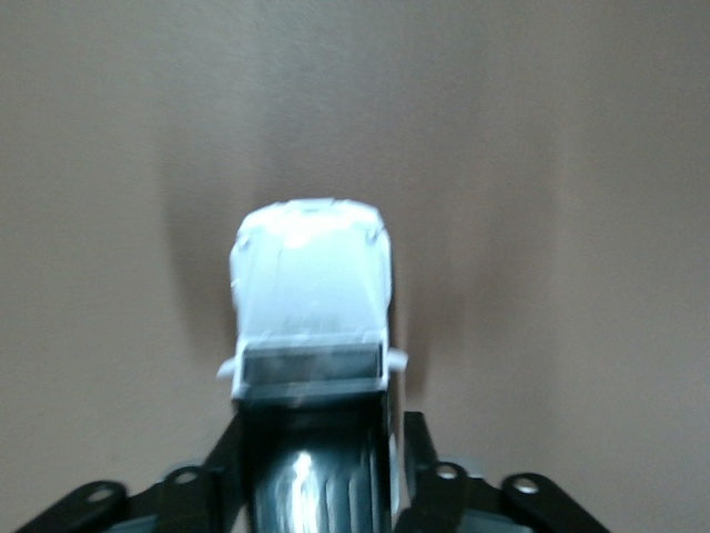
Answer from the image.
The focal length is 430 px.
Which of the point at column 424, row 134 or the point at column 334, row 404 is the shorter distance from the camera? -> point at column 334, row 404
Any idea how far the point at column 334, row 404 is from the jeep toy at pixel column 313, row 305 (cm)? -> 3.1
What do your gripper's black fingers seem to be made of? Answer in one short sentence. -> They seem to be made of black plastic.
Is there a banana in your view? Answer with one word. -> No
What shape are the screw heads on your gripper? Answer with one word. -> Round
